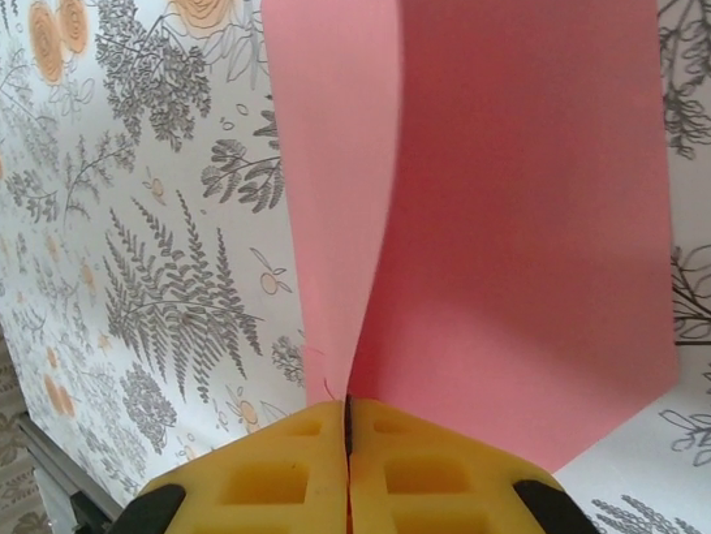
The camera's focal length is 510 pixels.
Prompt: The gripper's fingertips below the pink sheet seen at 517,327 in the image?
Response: Yes.

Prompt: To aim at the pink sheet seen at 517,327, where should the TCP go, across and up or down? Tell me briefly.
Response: 3.7 cm right and 0.7 cm up, roughly.

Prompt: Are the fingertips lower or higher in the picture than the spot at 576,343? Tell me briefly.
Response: In the picture, the fingertips appear lower than the spot at 576,343.

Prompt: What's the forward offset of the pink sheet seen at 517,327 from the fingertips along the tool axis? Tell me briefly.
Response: Looks like 2.0 cm.

